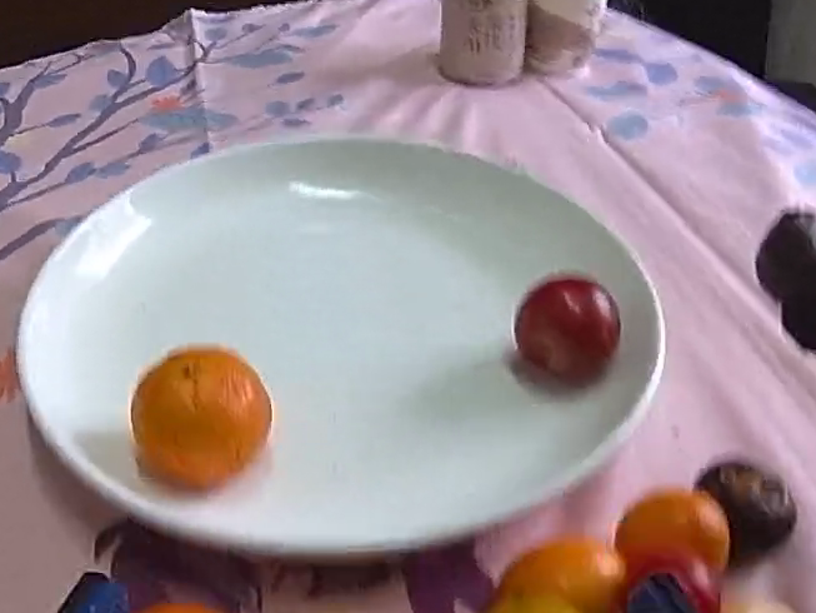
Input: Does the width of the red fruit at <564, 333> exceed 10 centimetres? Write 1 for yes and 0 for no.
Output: 0
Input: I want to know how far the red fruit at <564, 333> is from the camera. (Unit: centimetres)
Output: About 28.2 centimetres
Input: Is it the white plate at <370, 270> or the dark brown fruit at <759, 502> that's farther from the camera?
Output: The white plate
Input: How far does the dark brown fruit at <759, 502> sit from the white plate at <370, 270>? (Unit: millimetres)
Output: About 201 millimetres
